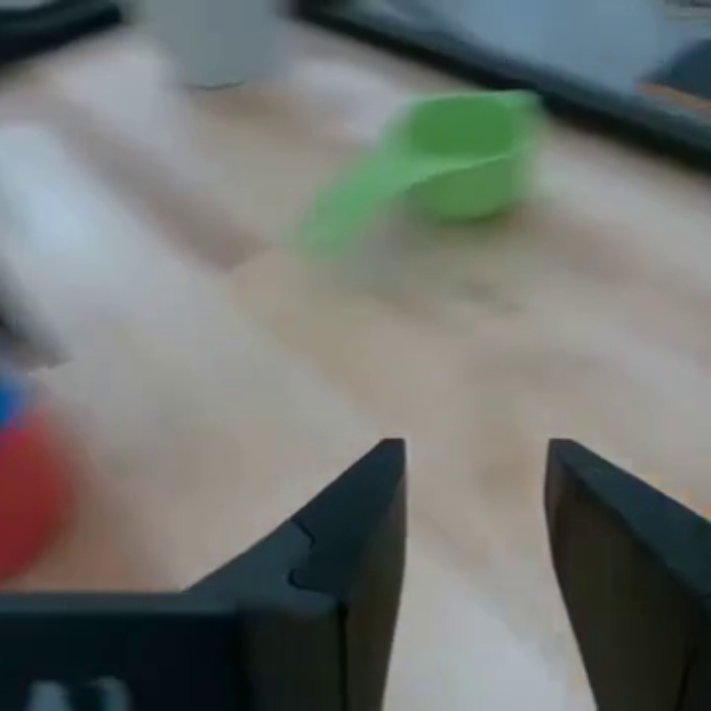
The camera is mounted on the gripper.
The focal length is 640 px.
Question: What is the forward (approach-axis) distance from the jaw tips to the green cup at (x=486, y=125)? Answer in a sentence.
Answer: The green cup at (x=486, y=125) lies ahead of the gripper tips, along the gripper axis, by 27.2 cm.

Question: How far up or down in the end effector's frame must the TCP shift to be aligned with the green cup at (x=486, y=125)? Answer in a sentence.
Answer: The TCP, moving up or down in the end effector's frame to center on the green cup at (x=486, y=125), needs to go 5.4 cm up.

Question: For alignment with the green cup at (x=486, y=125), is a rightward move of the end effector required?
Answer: yes

